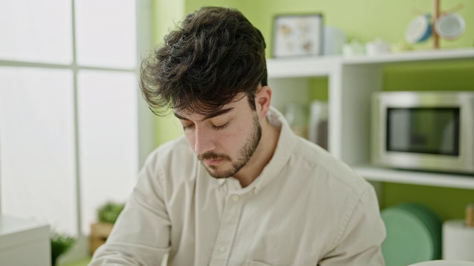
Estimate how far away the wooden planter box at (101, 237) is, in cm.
212.3
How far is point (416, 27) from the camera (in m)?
1.940
